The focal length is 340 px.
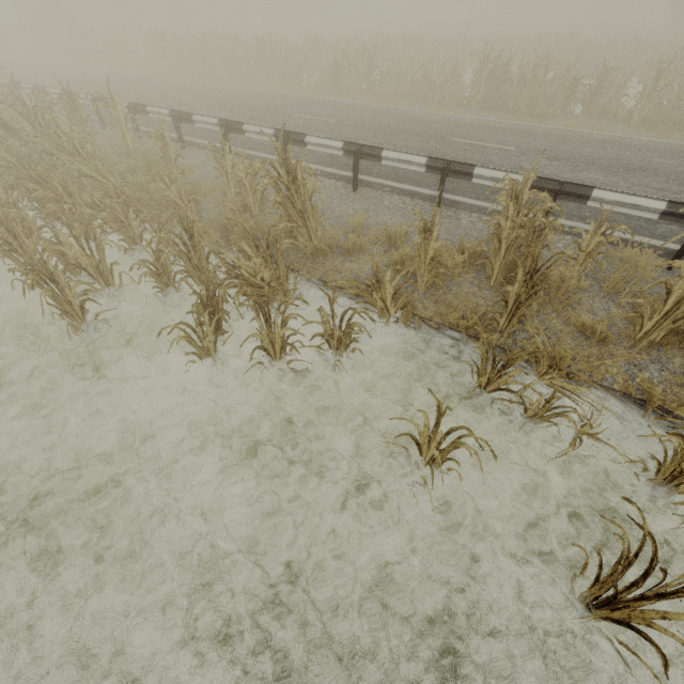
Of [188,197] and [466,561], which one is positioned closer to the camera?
[466,561]

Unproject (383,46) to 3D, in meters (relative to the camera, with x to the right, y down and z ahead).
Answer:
(2.71, -19.45, 22.52)

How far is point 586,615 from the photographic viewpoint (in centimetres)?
281

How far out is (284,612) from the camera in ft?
10.3

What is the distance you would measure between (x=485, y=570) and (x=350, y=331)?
290cm

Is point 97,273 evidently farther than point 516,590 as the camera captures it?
Yes

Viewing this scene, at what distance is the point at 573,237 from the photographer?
6316mm

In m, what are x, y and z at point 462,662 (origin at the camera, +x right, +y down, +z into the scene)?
(1.02, 2.71, 2.89)

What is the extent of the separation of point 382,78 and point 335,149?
11960mm

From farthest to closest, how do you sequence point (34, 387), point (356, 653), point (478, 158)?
point (478, 158) → point (34, 387) → point (356, 653)

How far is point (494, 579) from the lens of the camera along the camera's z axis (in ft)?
10.8

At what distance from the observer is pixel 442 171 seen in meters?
6.58

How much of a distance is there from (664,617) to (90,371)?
6.70 meters

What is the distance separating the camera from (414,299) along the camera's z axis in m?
4.80

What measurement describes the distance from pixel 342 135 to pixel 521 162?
16.8 feet

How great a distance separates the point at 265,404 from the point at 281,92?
16.6 metres

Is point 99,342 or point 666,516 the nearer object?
point 666,516

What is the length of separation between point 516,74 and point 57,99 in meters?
15.0

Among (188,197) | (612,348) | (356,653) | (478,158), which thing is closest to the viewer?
(356,653)

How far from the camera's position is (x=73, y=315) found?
16.0 ft

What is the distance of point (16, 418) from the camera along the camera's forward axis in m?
4.60
